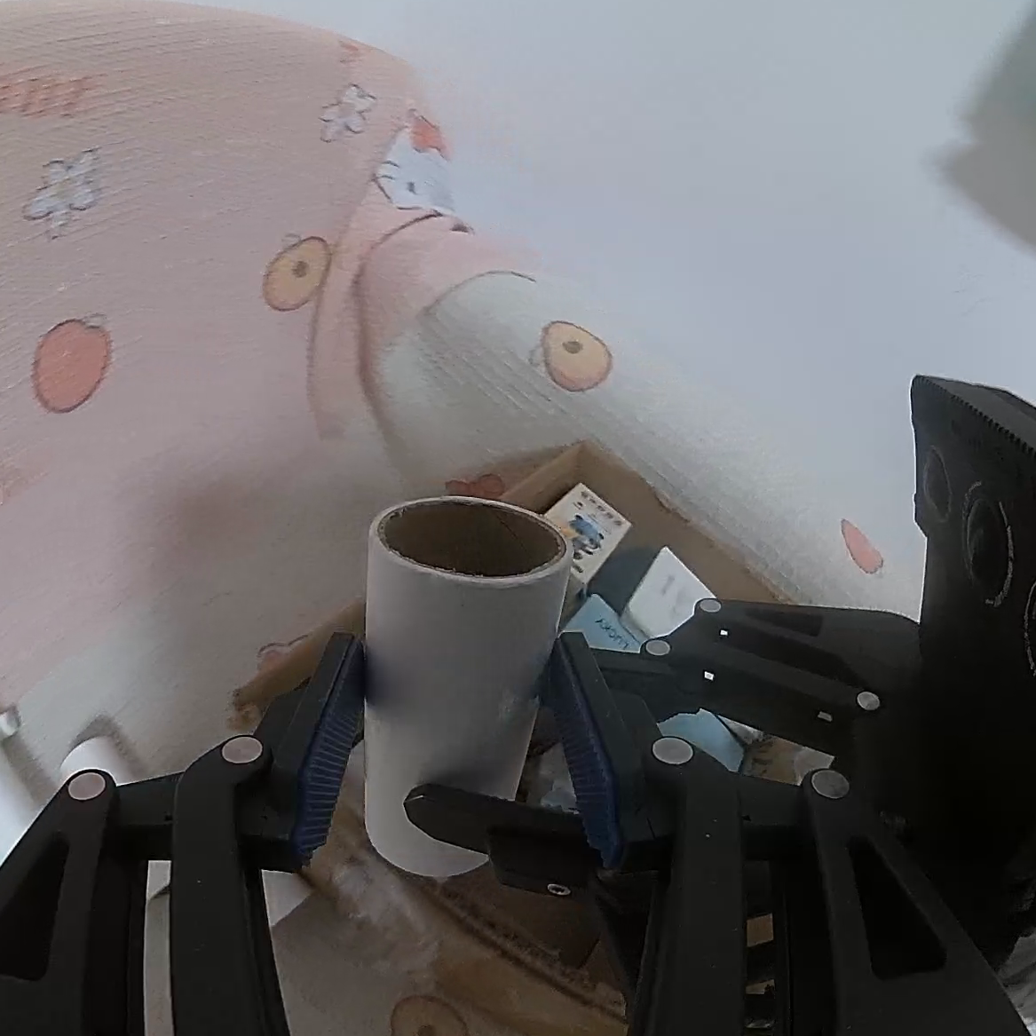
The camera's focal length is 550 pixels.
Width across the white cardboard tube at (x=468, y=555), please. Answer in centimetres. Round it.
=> 4
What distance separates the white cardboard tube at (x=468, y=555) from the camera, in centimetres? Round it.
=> 14
